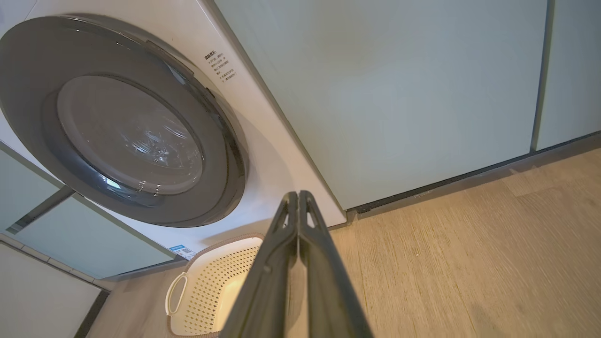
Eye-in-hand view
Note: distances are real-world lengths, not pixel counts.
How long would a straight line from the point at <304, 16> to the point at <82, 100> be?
approximately 44.3 centimeters
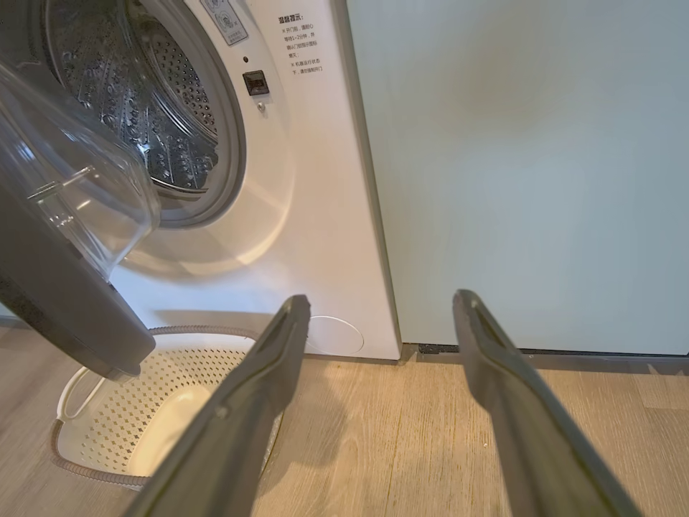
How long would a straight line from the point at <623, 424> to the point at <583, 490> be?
approximately 61.0 centimeters
